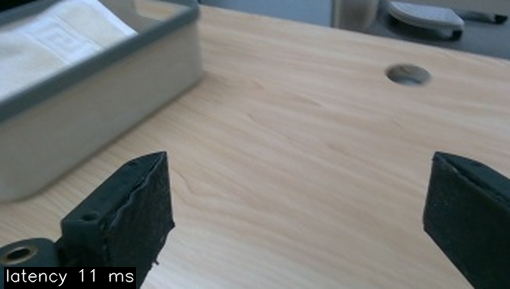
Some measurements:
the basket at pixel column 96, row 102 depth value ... 11.7 inches
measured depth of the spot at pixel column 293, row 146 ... 12.0 inches
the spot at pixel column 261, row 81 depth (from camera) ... 15.6 inches
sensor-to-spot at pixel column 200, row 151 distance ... 12.2 inches
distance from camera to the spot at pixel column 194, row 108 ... 14.3 inches
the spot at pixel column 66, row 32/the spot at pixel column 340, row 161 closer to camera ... the spot at pixel column 340, row 161
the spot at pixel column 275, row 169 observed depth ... 11.2 inches
